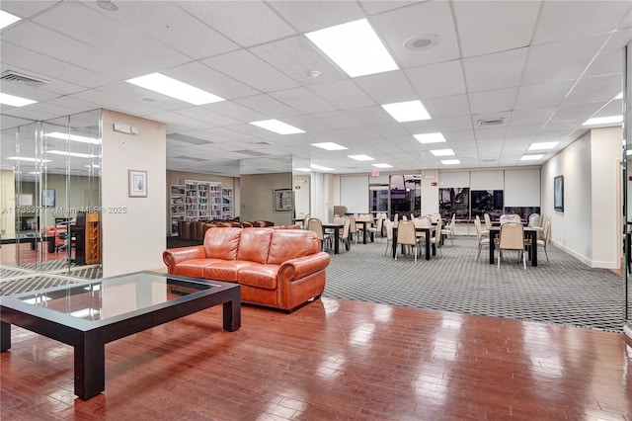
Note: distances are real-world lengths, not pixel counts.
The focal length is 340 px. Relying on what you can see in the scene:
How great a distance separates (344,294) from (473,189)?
1088 centimetres

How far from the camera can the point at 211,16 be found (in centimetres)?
269

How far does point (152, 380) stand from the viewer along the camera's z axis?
2350 millimetres

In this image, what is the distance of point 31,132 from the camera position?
6633 mm

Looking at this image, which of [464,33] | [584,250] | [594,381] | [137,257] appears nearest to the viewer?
[594,381]

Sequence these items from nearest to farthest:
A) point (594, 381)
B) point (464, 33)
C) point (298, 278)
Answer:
point (594, 381) → point (464, 33) → point (298, 278)

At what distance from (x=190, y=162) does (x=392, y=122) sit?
7626 millimetres

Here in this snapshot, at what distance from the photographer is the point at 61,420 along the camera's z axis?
189cm

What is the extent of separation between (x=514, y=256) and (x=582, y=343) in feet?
19.2

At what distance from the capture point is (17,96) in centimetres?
467

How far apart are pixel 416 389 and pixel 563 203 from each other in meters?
8.76

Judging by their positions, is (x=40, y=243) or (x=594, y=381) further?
(x=40, y=243)

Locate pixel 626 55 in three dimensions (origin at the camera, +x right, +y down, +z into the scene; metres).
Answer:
(2.97, -1.48, 3.29)

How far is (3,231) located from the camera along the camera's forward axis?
869 centimetres

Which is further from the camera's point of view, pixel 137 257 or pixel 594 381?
pixel 137 257

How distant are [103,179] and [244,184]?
7522mm

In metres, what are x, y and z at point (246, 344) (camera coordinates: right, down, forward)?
(-0.60, 1.16, 2.98)

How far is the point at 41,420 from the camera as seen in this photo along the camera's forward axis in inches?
74.3

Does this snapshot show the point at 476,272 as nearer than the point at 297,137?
Yes

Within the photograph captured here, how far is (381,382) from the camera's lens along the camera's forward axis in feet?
7.59

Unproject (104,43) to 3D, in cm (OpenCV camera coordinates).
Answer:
(-194, -153, 316)

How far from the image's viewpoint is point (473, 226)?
44.5 ft

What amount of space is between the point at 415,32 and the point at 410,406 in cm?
285
